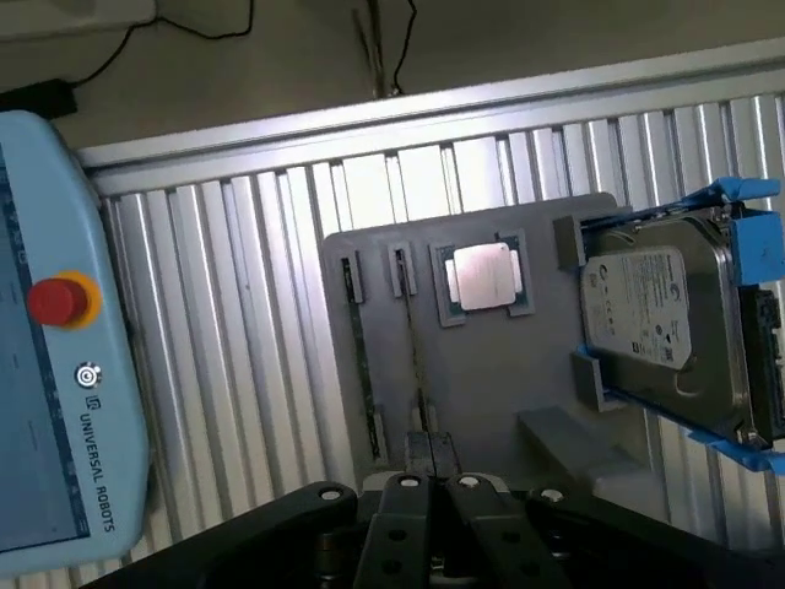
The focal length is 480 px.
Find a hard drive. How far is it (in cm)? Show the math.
Pixel: (680, 334)
Edge pixels: (673, 211), (688, 425)
Span in pixels = √((688 − 673)² + (425 − 211)²) = 215 px
Actual span ≈ 10.3 cm
Distance from the camera = focal length × actual span / span in pixels = 480 × 10.3 / 215 = 23.0 cm
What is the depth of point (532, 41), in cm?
115.1
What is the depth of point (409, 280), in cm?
31.5
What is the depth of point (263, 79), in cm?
118.9
